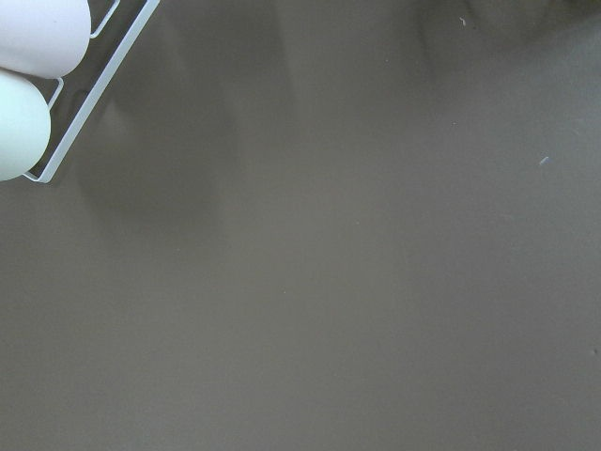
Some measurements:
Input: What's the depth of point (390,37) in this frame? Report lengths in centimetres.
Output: about 37.2 centimetres
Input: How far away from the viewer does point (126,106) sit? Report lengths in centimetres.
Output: about 37.8 centimetres
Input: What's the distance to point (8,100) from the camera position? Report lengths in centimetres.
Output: about 27.4 centimetres
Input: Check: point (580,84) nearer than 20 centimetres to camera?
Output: no
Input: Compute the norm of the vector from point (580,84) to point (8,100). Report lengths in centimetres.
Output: about 43.4 centimetres
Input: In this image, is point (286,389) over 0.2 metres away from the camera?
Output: yes
